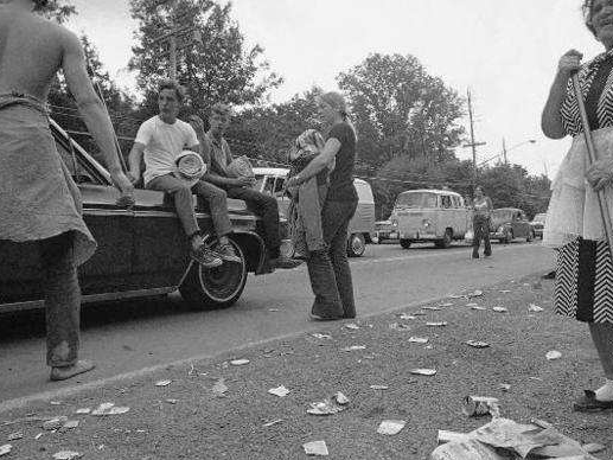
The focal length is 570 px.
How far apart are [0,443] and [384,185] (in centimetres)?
4876

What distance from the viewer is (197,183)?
5.57 meters

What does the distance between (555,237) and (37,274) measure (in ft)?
11.6

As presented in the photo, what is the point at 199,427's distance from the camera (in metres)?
2.49

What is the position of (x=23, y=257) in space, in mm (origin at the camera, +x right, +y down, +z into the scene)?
(-1991, 200, 4156)

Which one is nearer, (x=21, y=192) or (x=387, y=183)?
(x=21, y=192)

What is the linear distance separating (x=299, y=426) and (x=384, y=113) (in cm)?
6712

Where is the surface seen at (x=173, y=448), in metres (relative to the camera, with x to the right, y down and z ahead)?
(-0.53, 0.87, 2.28)

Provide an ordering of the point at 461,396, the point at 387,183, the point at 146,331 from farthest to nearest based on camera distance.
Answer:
the point at 387,183 → the point at 146,331 → the point at 461,396

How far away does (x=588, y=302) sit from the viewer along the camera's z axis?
2.47 m

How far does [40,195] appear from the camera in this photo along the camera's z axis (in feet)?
10.2

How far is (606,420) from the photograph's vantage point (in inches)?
96.9

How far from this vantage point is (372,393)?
2952 mm

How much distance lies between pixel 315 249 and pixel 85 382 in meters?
2.18

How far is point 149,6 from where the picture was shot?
39283 millimetres

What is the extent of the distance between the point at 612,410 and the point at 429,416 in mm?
860

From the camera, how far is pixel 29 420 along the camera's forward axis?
2658 mm

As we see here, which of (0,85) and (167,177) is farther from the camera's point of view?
(167,177)

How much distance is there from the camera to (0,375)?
350 centimetres

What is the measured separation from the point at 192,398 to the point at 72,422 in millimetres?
551

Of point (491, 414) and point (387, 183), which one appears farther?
point (387, 183)

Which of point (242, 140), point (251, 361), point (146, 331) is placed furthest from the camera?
point (242, 140)

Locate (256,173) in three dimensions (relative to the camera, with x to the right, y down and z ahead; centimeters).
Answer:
(-126, -144, 1486)
